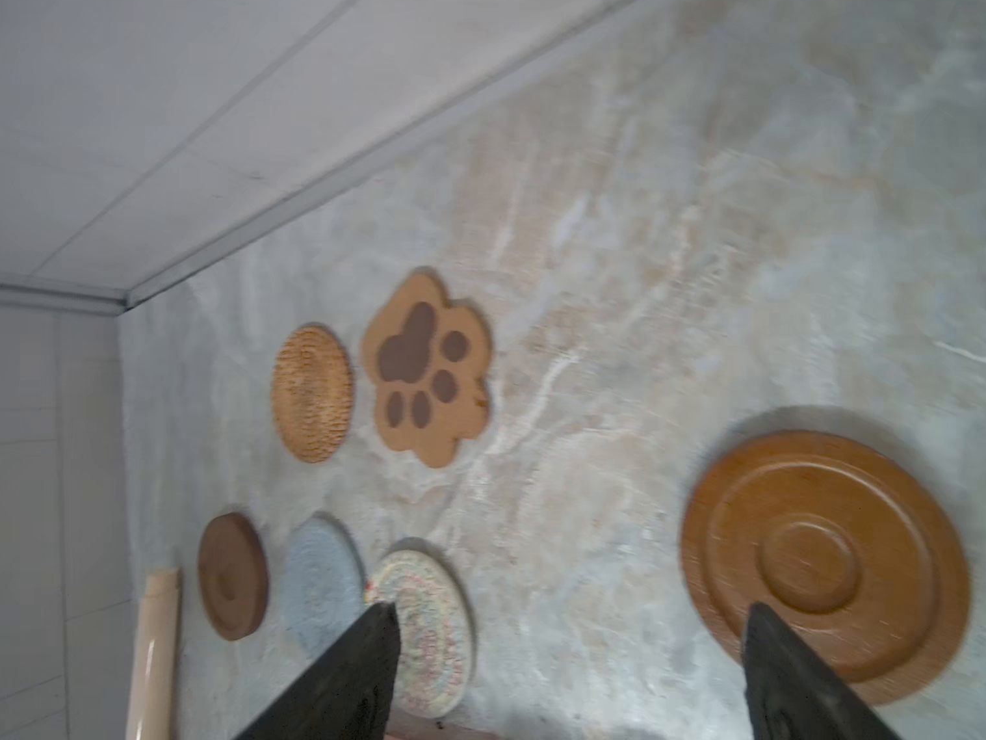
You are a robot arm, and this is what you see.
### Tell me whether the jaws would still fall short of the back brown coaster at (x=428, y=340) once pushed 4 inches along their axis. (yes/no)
Yes

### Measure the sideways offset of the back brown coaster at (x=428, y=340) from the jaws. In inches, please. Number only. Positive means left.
3.4

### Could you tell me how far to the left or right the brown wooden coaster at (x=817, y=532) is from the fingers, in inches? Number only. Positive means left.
-4.6

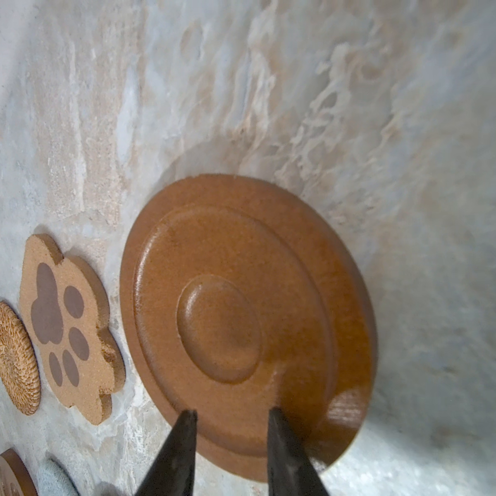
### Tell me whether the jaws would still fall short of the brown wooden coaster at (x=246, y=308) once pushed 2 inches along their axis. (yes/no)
No

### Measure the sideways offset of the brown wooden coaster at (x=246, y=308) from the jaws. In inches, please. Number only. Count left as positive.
-0.3

